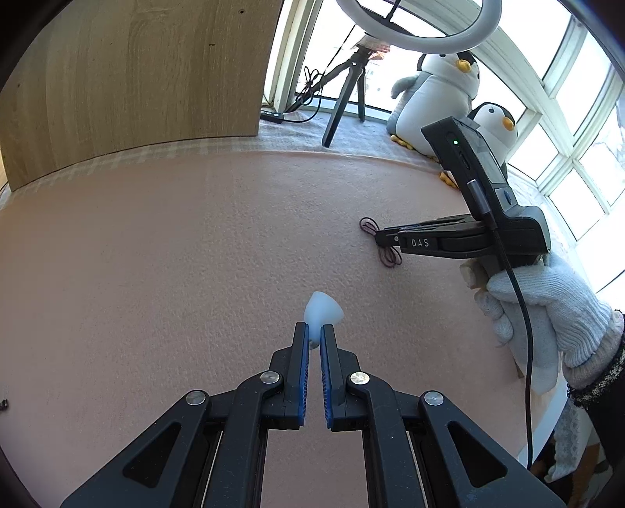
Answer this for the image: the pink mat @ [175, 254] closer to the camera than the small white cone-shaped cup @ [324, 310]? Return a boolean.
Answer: false
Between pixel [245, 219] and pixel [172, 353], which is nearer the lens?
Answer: pixel [172, 353]
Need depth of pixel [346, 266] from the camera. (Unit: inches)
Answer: 9.3
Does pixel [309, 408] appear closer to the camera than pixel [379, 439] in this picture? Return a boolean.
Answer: false
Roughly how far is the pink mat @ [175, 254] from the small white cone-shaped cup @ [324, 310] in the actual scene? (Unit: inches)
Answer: 6.0
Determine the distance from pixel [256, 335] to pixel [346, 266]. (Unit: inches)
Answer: 4.3
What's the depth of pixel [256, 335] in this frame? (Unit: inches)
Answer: 7.1
